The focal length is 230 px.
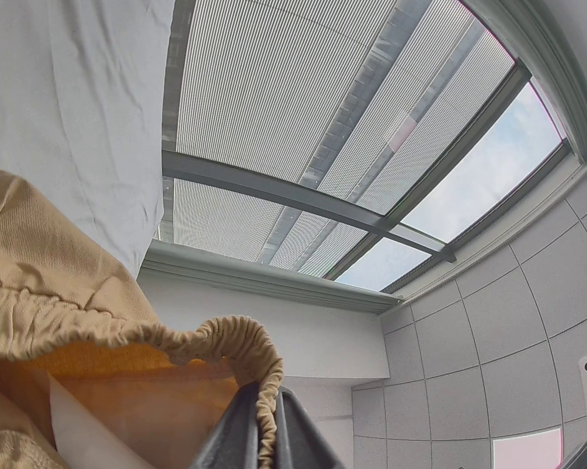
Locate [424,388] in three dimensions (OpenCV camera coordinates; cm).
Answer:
(138.6, 149.5, 190.2)

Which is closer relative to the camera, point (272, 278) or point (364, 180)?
point (364, 180)

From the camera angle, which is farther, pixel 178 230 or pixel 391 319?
pixel 391 319

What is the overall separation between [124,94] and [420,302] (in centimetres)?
285.2

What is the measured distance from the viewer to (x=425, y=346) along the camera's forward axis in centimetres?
208.9

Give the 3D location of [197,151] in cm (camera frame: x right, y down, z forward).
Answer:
(-56.9, -52.0, 132.1)

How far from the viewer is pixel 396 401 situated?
2123 millimetres

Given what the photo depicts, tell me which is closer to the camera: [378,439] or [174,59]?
[174,59]

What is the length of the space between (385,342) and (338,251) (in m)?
1.48

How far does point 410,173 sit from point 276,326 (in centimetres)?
174.4

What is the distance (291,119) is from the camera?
48.31 inches

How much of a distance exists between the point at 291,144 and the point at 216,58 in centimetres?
61.6

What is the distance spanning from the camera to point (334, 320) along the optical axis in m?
2.48

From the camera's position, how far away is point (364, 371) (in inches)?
88.92

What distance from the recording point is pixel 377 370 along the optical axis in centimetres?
233.4

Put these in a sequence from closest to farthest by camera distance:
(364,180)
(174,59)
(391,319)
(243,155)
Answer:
1. (174,59)
2. (243,155)
3. (364,180)
4. (391,319)

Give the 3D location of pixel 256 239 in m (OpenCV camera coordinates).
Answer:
(-0.294, 0.036, 1.832)

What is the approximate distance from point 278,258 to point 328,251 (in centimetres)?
44.7

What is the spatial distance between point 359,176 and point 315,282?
1056 millimetres

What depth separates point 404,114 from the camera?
47.72 inches

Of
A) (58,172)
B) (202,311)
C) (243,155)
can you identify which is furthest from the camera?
(202,311)

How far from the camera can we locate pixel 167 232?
1.68 m

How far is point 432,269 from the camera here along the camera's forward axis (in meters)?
2.33
